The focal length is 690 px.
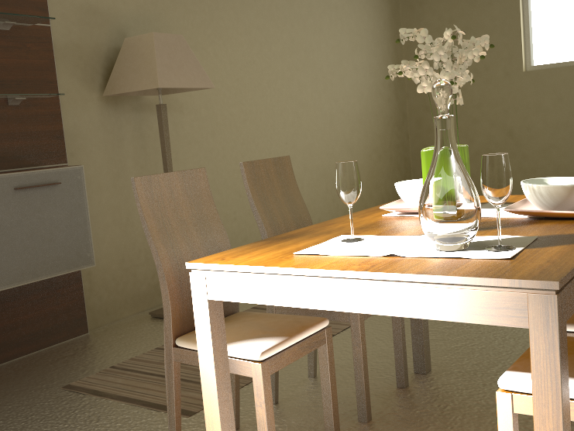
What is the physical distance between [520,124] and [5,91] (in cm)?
530

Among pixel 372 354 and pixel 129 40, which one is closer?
pixel 372 354

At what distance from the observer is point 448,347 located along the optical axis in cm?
338

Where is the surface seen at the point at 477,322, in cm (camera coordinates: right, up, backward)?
(40, -23, -145)

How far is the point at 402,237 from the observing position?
1.98m

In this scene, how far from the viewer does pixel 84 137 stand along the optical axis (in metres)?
4.28

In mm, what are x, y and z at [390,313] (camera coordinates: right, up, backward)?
(237, -224, -1565)

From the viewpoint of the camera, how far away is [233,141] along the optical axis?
544cm

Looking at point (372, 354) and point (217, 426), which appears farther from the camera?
point (372, 354)

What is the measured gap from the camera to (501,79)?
729 cm

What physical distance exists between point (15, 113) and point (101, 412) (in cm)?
181

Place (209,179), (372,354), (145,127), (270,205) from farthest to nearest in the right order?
1. (209,179)
2. (145,127)
3. (372,354)
4. (270,205)

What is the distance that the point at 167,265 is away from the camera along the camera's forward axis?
2.31 metres

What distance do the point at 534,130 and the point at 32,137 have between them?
5.20m

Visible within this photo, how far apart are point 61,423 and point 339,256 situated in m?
1.72

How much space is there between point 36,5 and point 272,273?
2.95 metres

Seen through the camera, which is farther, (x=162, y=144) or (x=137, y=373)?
(x=162, y=144)

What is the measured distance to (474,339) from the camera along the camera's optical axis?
347 cm

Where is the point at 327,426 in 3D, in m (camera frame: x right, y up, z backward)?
(0.14, -0.74, -2.43)

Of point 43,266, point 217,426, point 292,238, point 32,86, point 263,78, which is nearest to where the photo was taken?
point 217,426

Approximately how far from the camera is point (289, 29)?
605cm

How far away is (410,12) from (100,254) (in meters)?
4.97

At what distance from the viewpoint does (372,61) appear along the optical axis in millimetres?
7289
